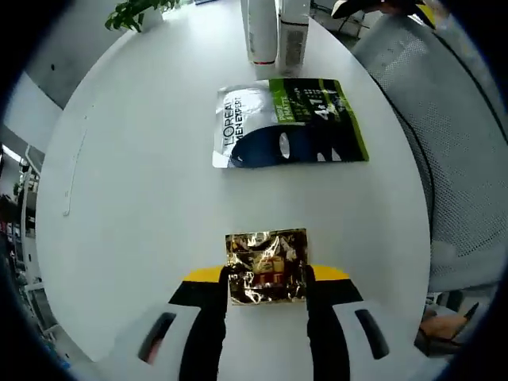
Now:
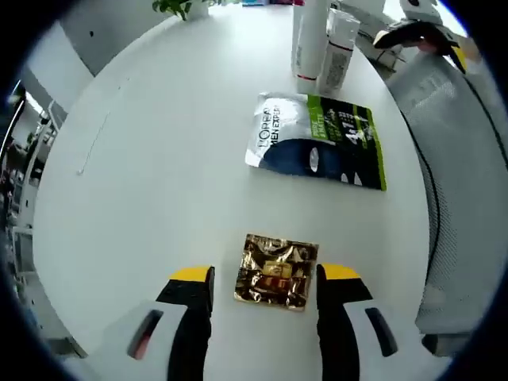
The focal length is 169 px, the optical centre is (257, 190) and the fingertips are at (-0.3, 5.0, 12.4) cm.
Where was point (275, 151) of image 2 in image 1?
[242, 146]
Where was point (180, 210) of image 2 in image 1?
[166, 229]
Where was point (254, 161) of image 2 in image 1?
[222, 162]
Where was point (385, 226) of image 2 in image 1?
[376, 196]
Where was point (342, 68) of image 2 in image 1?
[300, 45]
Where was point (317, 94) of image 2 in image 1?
[279, 76]
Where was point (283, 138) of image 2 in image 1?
[249, 130]
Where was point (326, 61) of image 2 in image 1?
[282, 41]
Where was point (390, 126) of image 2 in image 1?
[361, 93]
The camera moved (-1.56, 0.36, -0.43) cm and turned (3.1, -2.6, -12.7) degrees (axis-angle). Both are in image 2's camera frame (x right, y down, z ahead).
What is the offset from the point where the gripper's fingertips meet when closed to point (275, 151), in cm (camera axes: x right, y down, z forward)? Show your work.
Same point in image 1: (242, 146)
Lens distortion: too large to triangulate
Estimated depth ≈ 16.1 cm
Right of the camera = (x − centre x) × depth / focal length = (275 − 257) × 16.1 / 169 = 1.7 cm
Down from the camera = (y − centre y) × depth / focal length = (151 − 190) × 16.1 / 169 = -3.7 cm
From the fingertips = (right, down, depth) − fingertips = (1.7, -3.7, 16.1) − (-0.3, 5.0, 12.4) = (2.0, -8.7, 3.7) cm
Between the fingers? no
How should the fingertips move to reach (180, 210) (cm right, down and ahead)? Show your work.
Same point in image 1: (166, 229)
Lens distortion: too large to triangulate
Estimated depth ≈ 15.4 cm
Right of the camera ≈ -7.6 cm
Down from the camera ≈ 2.0 cm
From the fingertips = (right, down, depth) − fingertips = (-7.6, 2.0, 15.4) − (-0.3, 5.0, 12.4) = (-7.3, -3.0, 3.0) cm
Between the fingers? no
